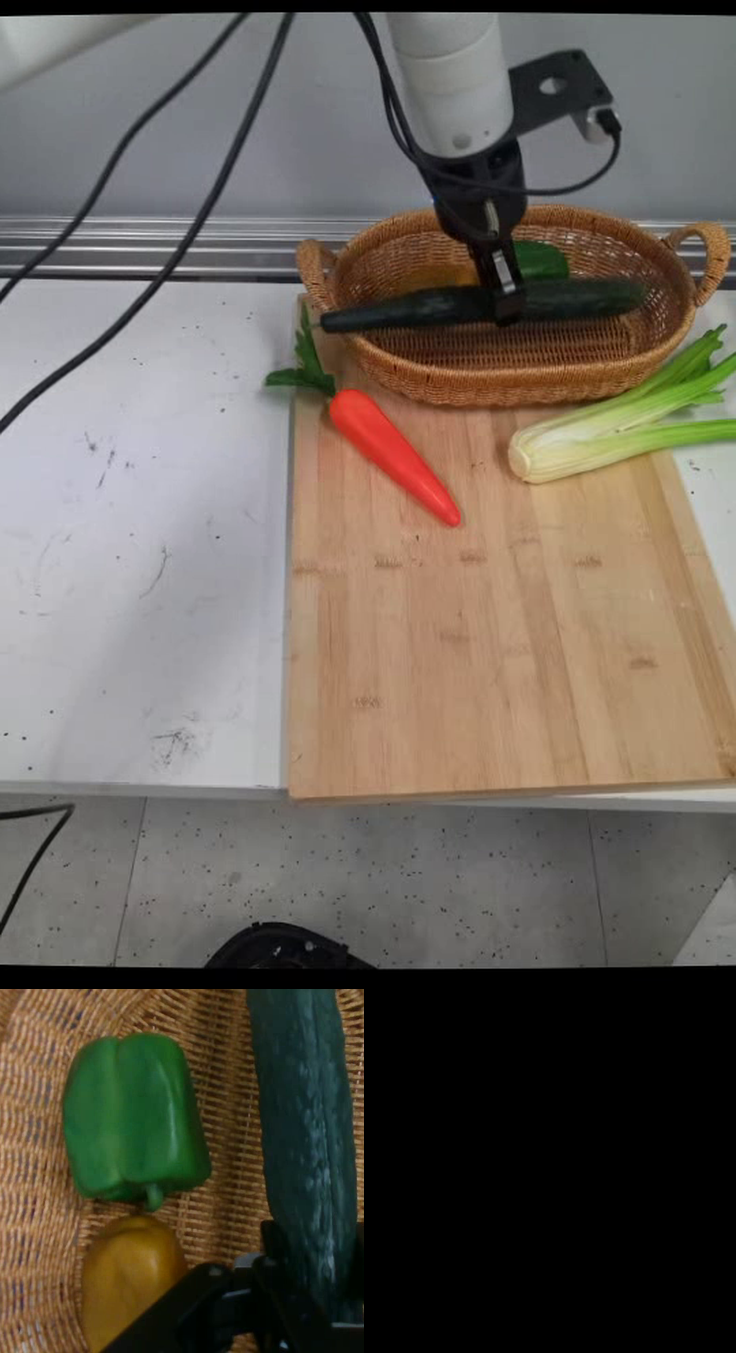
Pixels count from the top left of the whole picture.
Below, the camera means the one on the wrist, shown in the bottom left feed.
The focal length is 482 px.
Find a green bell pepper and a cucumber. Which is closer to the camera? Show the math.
Green bell pepper: pixel (132, 1122), depth ≈ 22.6 cm
Cucumber: pixel (302, 1122), depth ≈ 15.2 cm
Compare the depths: 15.2 < 22.6
Answer: cucumber
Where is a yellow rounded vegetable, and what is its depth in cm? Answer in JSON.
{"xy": [131, 1276], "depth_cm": 23.2}
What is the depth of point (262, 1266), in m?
0.13
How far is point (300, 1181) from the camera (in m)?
0.15
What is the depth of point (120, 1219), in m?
0.26
